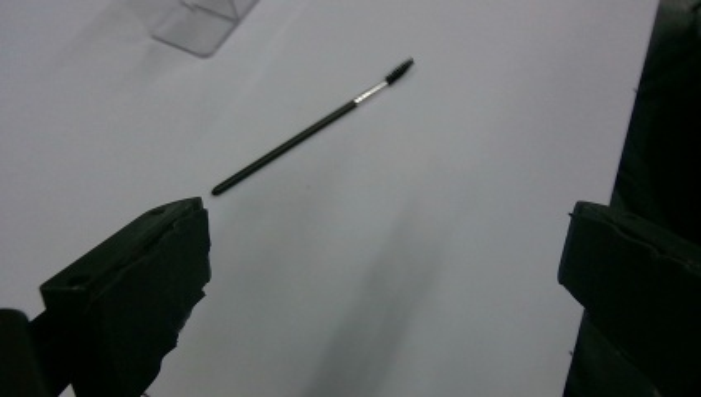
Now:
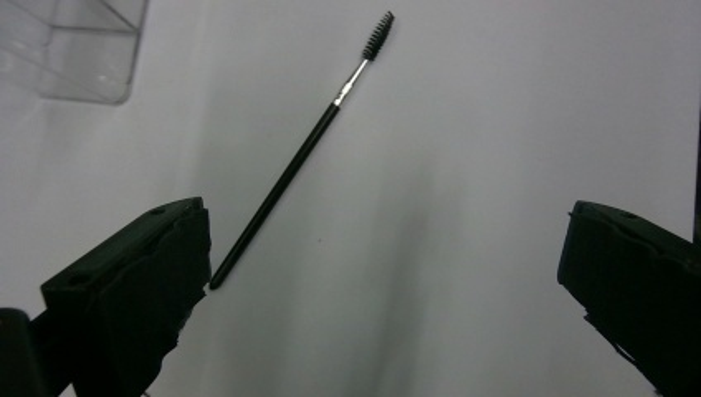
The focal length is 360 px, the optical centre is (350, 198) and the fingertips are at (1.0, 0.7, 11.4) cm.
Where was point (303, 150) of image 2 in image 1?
[318, 124]
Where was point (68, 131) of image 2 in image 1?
[157, 63]
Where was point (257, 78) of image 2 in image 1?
[305, 70]
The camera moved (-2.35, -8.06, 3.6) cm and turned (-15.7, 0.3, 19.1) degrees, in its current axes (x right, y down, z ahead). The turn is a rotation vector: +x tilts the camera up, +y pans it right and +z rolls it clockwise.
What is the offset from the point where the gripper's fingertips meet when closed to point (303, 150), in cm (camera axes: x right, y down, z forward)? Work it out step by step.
In image 1: (318, 124)
Lens distortion: small
Without the rotation = (318, 124) rotated by (15.7, -0.3, -19.1) degrees = (271, 31)
Shift in y = 31 - 150 = -119 px
Pixels from centre = 31 - 198 = -167 px
Depth = (focal length · move down - pixels from centre · move ahead) / shift = (360 · (-8.06) - (-167) · 3.6) / (-119) = (-2901.6 - (-601.2)) / (-119) = -2300.4 / (-119) = 19.3 cm
Right of the camera = (x - centre x) · depth / focal length = (303 - 350) · 19.3 / 360 = -2.5 cm
Down from the camera = (y - centre y) · depth / focal length = (150 - 198) · 19.3 / 360 = -2.6 cm
Offset = (right, down, depth) - fingertips = (-2.5, -2.6, 19.3) - (1.0, 0.7, 11.4) = (-3.5, -3.3, 7.9) cm
If I closed now, would that point be between the fingertips? no
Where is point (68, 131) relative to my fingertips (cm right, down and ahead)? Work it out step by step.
In image 1: (157, 63)
Lens distortion: small
Without the rotation = (157, 63) rotated by (15.7, -0.3, -19.1) degrees = (74, 22)
Shift in y = 22 - 131 = -109 px
Pixels from centre = 22 - 198 = -176 px
Depth = (focal length · move down - pixels from centre · move ahead) / shift = (360 · (-8.06) - (-176) · 3.6) / (-109) = (-2901.6 - (-633.6)) / (-109) = -2268 / (-109) = 20.8 cm
Right of the camera ≈ -16.5 cm
Down from the camera ≈ -3.9 cm
Offset = (right, down, depth) - fingertips = (-16.5, -3.9, 20.8) - (1.0, 0.7, 11.4) = (-17.5, -4.6, 9.4) cm
If I closed now, would that point be between the fingertips? no
